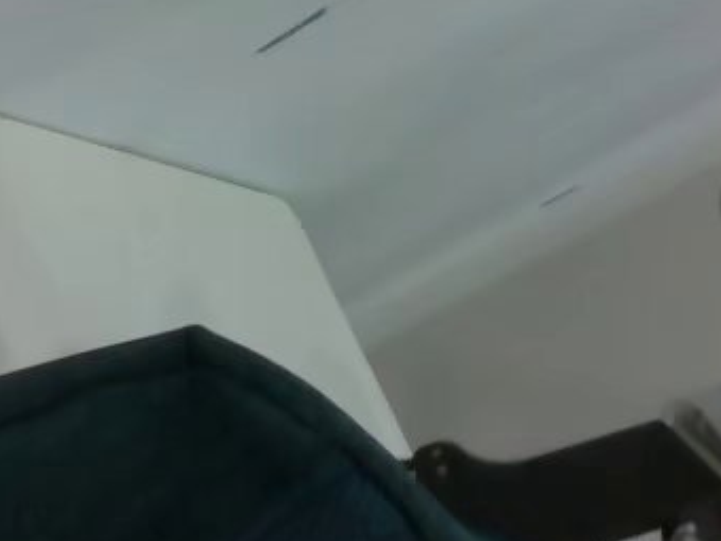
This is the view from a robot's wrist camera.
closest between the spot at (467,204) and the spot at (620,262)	The spot at (467,204)
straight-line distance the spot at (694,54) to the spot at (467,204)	244 mm
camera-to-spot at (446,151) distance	981 mm
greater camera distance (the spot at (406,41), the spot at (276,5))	The spot at (406,41)
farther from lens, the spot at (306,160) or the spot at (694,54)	The spot at (694,54)
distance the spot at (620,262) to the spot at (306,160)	677 mm
